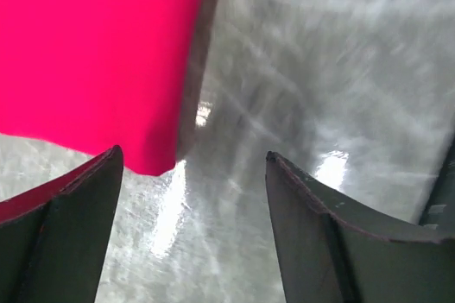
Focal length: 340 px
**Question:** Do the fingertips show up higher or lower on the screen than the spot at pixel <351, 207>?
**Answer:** higher

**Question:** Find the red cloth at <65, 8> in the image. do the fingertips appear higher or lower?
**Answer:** lower

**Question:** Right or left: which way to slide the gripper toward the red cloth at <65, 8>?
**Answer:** left

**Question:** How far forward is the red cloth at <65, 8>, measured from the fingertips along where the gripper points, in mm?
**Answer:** around 101 mm

